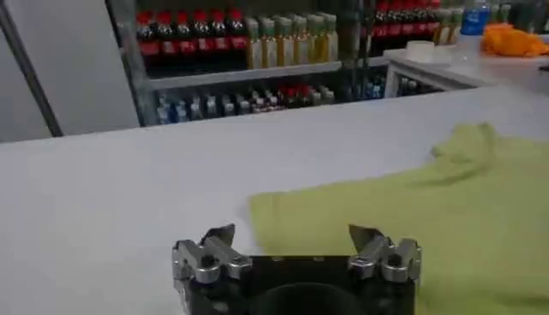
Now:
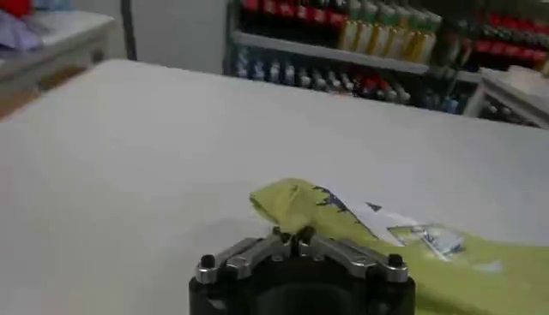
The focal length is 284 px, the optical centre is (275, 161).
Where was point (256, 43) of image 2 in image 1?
[167, 85]
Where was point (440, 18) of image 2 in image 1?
[335, 16]
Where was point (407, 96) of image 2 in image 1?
[331, 94]
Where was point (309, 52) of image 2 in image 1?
[223, 80]
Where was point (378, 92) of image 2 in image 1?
[303, 99]
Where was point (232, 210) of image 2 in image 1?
[59, 294]
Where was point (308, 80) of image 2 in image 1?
[231, 106]
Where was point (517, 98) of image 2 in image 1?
[420, 69]
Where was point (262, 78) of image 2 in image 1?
[185, 116]
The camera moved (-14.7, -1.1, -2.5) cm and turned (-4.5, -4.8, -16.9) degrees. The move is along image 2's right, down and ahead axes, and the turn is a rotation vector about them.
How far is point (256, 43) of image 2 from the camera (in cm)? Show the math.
Same point in image 1: (167, 85)
Lens distortion: small
Without the rotation = (167, 85) rotated by (4.5, 4.8, 16.9) degrees = (220, 38)
Parallax in x = 220 − 256 = -36 px
Pixels from centre = 220 − 275 = -55 px
Depth = (focal length × move right − pixels from centre × move ahead) / parallax = (284 × (-14.7) − (-55) × (-2.5)) / (-36) = (-4174.8 − 137.5) / (-36) = -4312.3 / (-36) = 119.8 cm
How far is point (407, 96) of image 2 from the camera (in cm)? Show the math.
Same point in image 1: (331, 94)
Lens distortion: small
Without the rotation = (331, 94) rotated by (4.5, 4.8, 16.9) degrees = (379, 92)
Parallax in x = 379 − 407 = -28 px
Pixels from centre = 379 − 275 = 104 px
Depth = (focal length × move right − pixels from centre × move ahead) / parallax = (284 × (-14.7) − 104 × (-2.5)) / (-28) = (-4174.8 − (-260)) / (-28) = -3914.8 / (-28) = 139.8 cm
